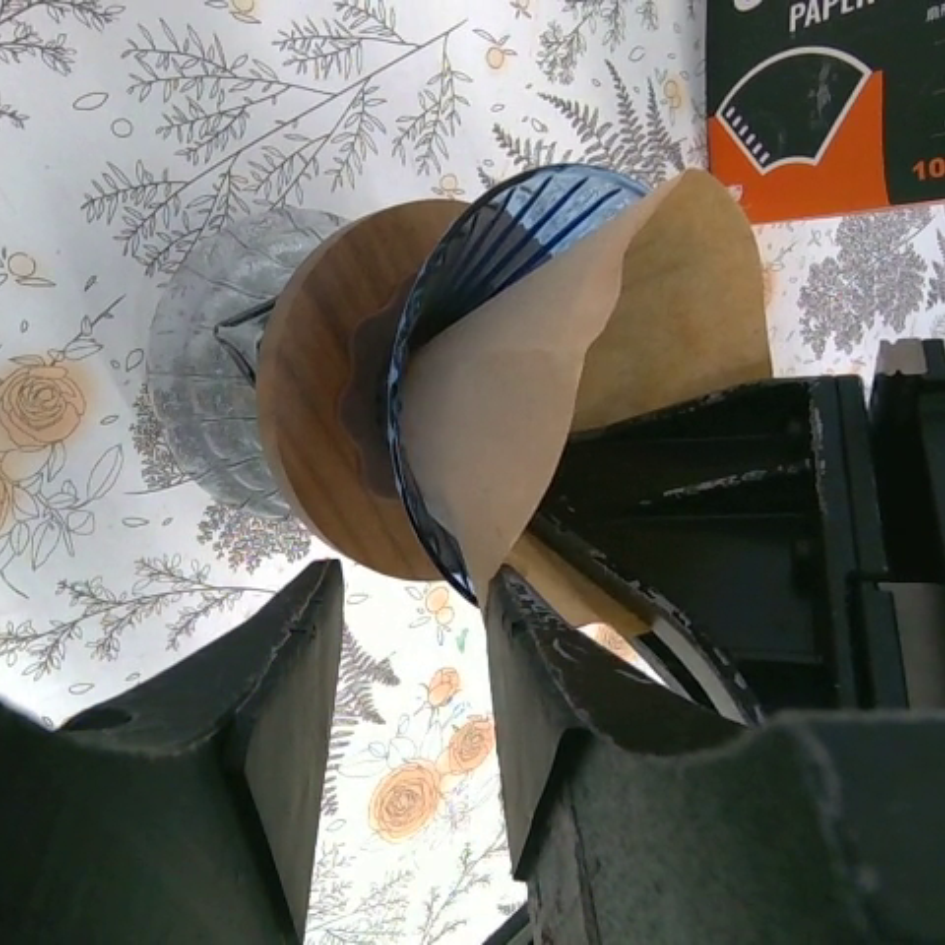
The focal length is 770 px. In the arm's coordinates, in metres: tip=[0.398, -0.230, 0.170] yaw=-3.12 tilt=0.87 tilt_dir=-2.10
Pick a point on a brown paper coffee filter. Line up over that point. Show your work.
Brown paper coffee filter: pixel (650, 300)
Where the gripper would land: (312, 533)
Error right in the picture ~ 0.060 m
Error up in the picture ~ 0.057 m
Picture right, in the arm's axes = (cos(yaw), sin(yaw)) = (cos(-3.12), sin(-3.12)) = (-1.000, -0.022)
Picture up, in the arm's axes = (-sin(yaw), cos(yaw)) = (0.022, -1.000)
Move = error right * picture right + error up * picture up = 0.060 * (-1.000, -0.022) + 0.057 * (0.022, -1.000) = (-0.059, -0.058) m
Target = tip + move = (0.398, -0.230) + (-0.059, -0.058) = (0.339, -0.288) m
Distance to move = sqrt((-0.059)**2 + (-0.058)**2) = 0.083 m
Lined up before the move (within 0.02 m)? 0.083 >= 0.02, so no
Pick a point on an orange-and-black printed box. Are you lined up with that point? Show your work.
Orange-and-black printed box: pixel (847, 107)
Where the gripper would land: (312, 533)
Error right in the picture ~ 0.263 m
Error up in the picture ~ 0.152 m
Picture right, in the arm's axes = (cos(yaw), sin(yaw)) = (cos(-3.12), sin(-3.12)) = (-1.000, -0.022)
Picture up, in the arm's axes = (-sin(yaw), cos(yaw)) = (0.022, -1.000)
Move = error right * picture right + error up * picture up = 0.263 * (-1.000, -0.022) + 0.152 * (0.022, -1.000) = (-0.260, -0.158) m
Target = tip + move = (0.398, -0.230) + (-0.260, -0.158) = (0.138, -0.388) m
Distance to move = sqrt((-0.260)**2 + (-0.158)**2) = 0.304 m
Lined up (within 0.02 m)? 0.304 >= 0.02, so no
